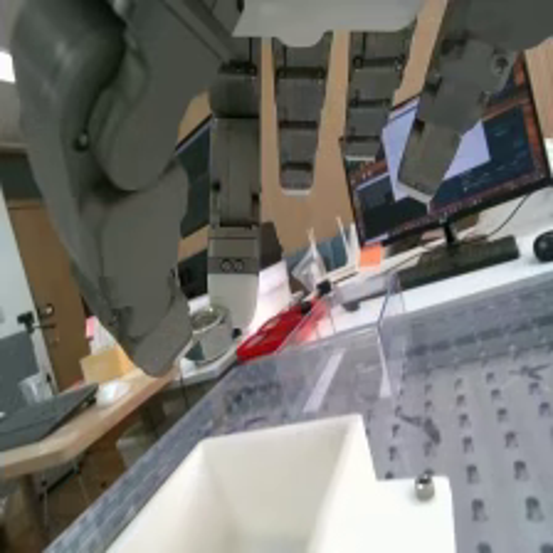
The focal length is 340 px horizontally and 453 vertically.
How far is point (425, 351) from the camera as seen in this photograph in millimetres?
363

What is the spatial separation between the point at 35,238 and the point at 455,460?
470.0 cm

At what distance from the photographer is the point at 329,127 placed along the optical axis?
277.7 centimetres

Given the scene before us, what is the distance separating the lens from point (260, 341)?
0.931 meters

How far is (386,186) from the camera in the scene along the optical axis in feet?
3.609

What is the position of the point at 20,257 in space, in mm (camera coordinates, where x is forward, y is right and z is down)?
(3753, -2899, -147)

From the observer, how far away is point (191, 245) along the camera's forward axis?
10.939ft

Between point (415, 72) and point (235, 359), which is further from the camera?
point (415, 72)

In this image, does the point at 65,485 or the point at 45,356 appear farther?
the point at 45,356

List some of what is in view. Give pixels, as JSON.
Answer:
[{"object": "silvery nut", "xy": [213, 332]}, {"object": "white container", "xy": [265, 475]}]

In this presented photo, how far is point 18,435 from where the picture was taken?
912 mm

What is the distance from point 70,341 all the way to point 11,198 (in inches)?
54.10

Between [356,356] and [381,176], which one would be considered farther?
[381,176]

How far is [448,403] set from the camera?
0.876 ft

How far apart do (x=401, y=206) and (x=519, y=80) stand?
38.5 centimetres

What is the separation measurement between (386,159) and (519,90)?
0.367m

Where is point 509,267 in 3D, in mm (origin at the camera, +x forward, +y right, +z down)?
(727, 498, -12)

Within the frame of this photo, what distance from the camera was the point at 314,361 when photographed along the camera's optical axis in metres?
0.348
